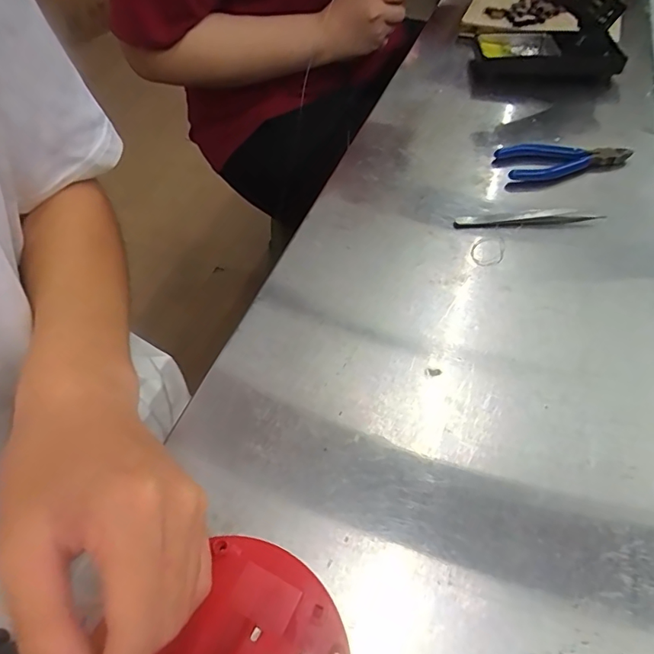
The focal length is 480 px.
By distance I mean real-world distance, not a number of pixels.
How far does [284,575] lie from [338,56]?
0.668 meters

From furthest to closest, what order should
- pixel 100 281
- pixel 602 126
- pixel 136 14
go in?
pixel 136 14 → pixel 602 126 → pixel 100 281

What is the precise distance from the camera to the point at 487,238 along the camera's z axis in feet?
1.321

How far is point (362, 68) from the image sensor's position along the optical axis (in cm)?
70.2

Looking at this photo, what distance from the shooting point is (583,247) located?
15.92 inches

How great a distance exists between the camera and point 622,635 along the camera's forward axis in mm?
293

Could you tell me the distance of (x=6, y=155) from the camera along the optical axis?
0.873 ft

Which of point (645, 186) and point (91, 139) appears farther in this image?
point (645, 186)

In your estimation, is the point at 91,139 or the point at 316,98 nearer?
the point at 91,139

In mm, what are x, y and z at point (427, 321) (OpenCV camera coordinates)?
(74, -4, 351)

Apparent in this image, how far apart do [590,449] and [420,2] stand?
32.20 inches

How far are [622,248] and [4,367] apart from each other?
459 mm

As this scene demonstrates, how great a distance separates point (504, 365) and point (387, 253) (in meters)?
0.132

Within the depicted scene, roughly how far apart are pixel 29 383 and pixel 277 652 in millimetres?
165

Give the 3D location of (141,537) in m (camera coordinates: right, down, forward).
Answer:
(-0.066, 0.075, 0.171)

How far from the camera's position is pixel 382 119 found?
0.791m

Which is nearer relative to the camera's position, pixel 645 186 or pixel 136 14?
pixel 645 186

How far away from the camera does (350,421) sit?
30.8 cm

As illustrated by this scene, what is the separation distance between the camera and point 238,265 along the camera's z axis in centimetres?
143.4

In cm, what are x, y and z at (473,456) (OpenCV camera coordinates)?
(8.8, 7.8, 28.8)

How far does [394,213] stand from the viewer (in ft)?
1.401

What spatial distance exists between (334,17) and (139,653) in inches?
28.73

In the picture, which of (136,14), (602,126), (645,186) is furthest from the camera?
(136,14)
